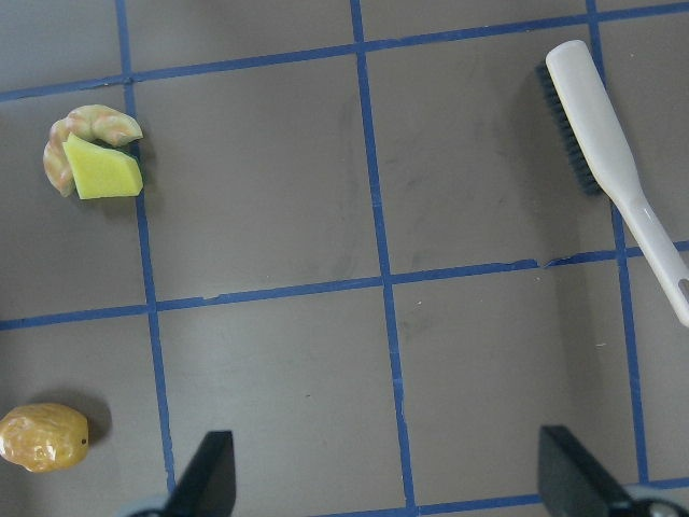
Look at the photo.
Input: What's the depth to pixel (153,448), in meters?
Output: 0.517 m
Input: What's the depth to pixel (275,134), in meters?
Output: 0.506 m
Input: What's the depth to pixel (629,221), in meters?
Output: 0.445 m
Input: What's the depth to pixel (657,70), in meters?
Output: 0.490 m
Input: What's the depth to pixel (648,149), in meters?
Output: 0.493 m
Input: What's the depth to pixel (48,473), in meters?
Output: 0.522 m
